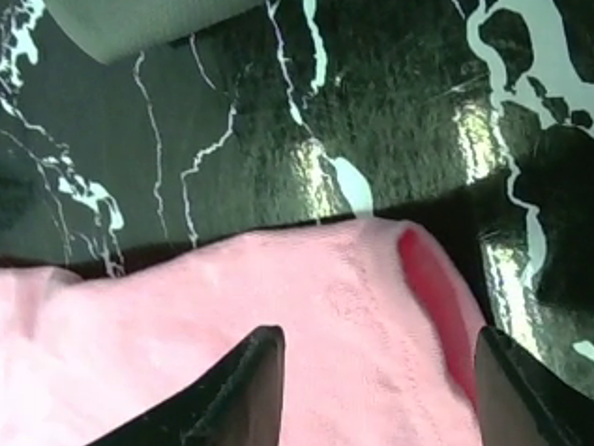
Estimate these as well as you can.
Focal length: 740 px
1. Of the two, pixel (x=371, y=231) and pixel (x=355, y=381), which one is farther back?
Pixel (x=355, y=381)
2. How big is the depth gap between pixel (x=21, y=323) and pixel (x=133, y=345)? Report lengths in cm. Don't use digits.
Five centimetres
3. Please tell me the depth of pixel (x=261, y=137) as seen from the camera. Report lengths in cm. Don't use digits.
Nineteen centimetres
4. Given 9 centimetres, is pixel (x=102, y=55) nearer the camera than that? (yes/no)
No
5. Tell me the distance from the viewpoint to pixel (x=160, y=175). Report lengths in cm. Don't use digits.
Twenty-two centimetres
